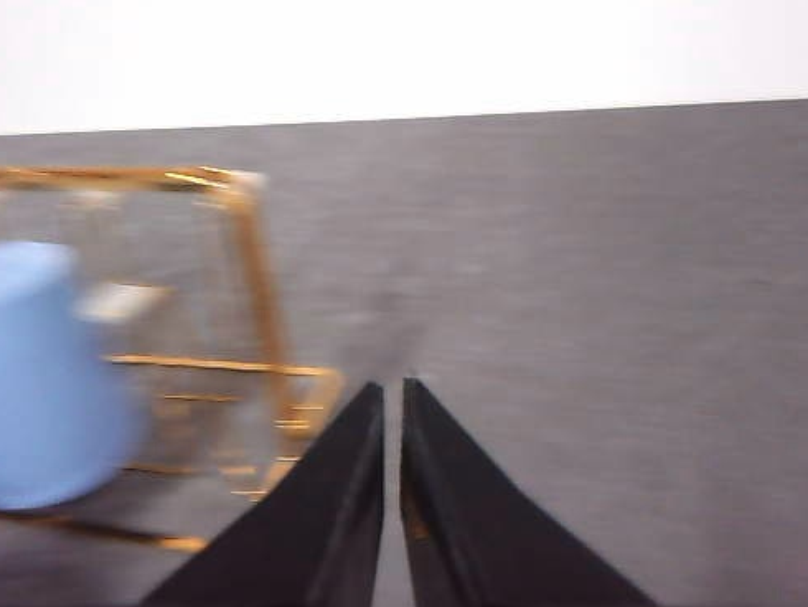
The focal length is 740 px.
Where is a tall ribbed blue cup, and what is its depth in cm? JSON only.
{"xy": [48, 413], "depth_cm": 34.1}
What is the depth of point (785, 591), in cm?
30.4
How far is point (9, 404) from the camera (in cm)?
33.3
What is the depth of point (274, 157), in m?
0.756
